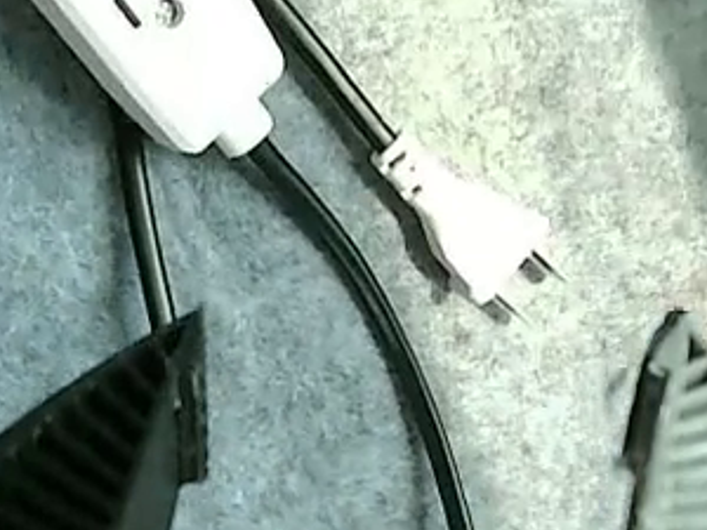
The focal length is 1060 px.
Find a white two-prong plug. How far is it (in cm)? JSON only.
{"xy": [481, 241], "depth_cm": 22.5}
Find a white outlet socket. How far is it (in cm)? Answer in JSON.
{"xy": [149, 5], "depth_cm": 18.8}
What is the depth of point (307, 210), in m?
0.219
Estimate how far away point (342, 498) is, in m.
0.238
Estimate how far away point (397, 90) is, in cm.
22.4
